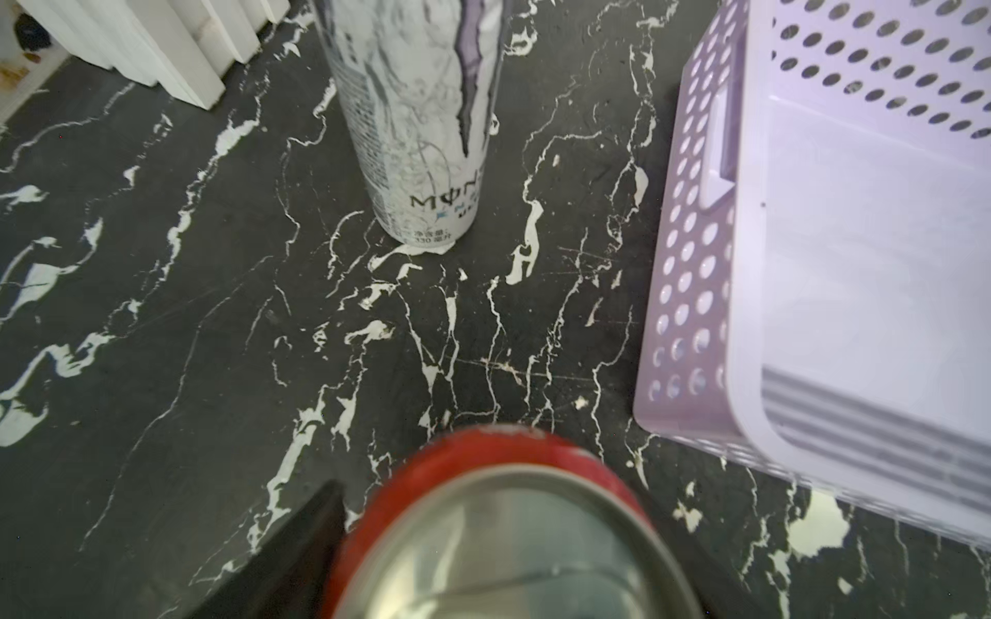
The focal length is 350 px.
how far left or right do the fingers have to go to be in line with the silver-grey can at (413,124)
left 21 mm
For the gripper to line up with the silver-grey can at (413,124), what vertical move in the gripper's frame is needed?
up 86 mm
How far ahead of the fingertips, in the direction they point, is the silver-grey can at (413,124)?
53 mm
